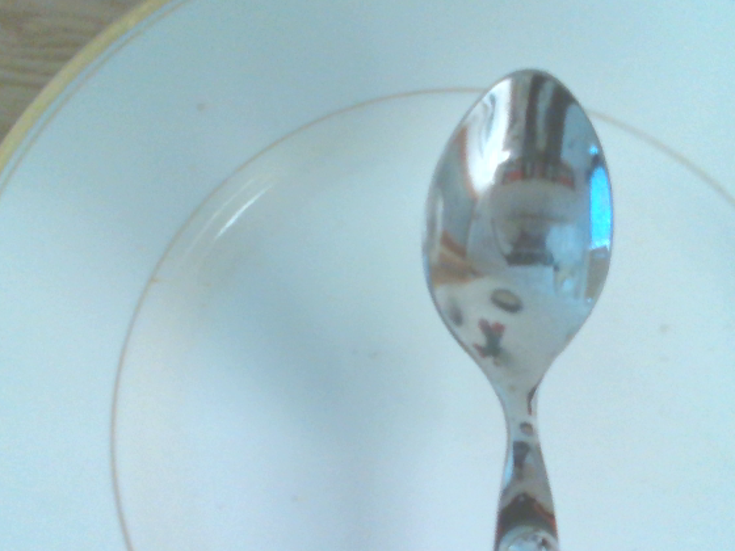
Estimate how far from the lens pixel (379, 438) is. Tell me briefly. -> Along the camera's viewing axis, pixel (379, 438) is 19.0 centimetres out.
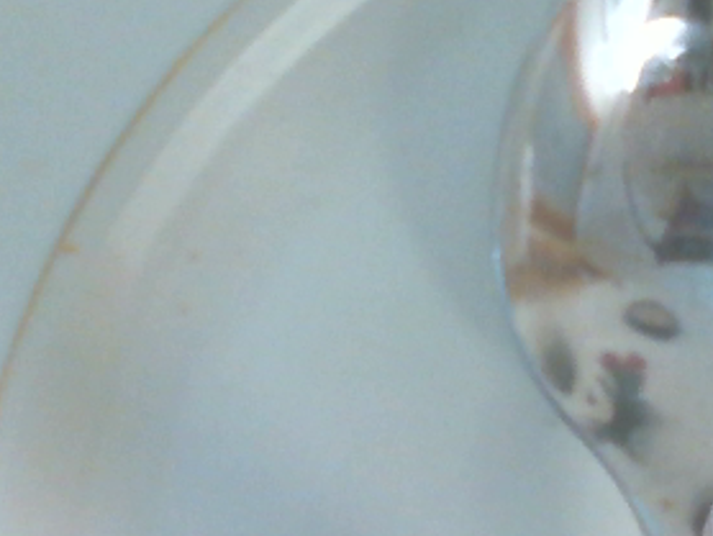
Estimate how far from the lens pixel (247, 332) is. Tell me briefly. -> Along the camera's viewing axis, pixel (247, 332) is 15.7 centimetres out.
